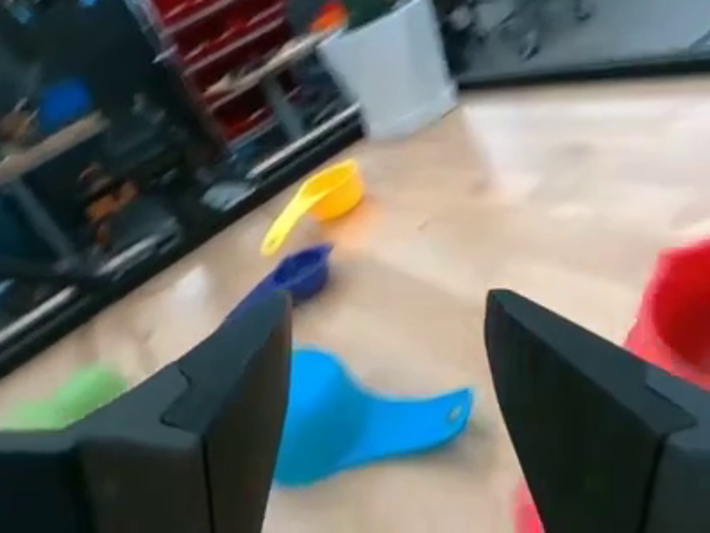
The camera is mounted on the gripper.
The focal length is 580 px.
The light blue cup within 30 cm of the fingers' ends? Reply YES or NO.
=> YES
